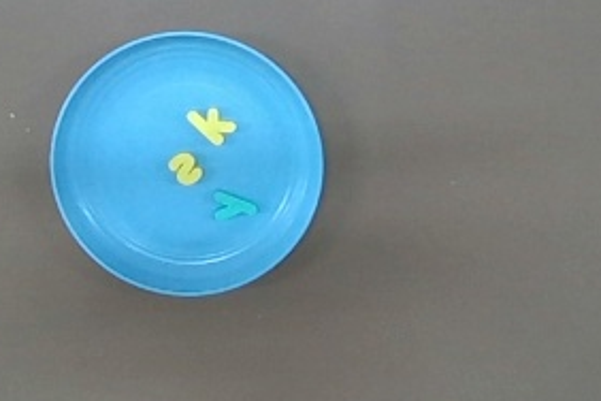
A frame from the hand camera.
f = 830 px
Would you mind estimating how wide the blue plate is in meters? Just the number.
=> 0.200
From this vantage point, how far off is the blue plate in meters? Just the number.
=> 0.622
